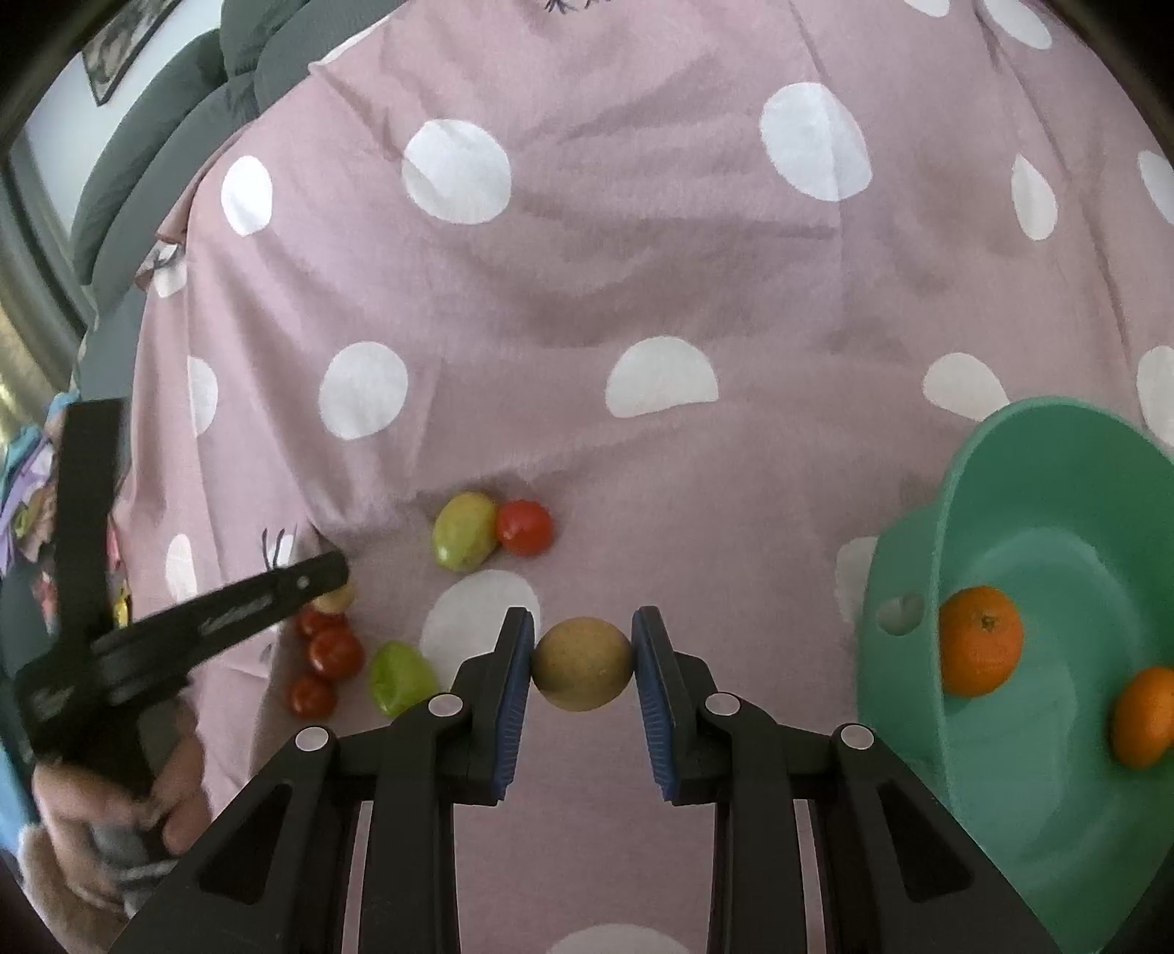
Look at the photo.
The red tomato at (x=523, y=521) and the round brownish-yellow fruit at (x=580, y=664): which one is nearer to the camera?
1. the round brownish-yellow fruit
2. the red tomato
1.

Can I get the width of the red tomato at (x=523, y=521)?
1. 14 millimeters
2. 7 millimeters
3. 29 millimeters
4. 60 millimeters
3.

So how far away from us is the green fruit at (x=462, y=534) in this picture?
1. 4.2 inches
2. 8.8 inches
2.

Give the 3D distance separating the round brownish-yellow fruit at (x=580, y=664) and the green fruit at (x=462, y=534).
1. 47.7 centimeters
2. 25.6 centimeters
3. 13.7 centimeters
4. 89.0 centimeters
3.

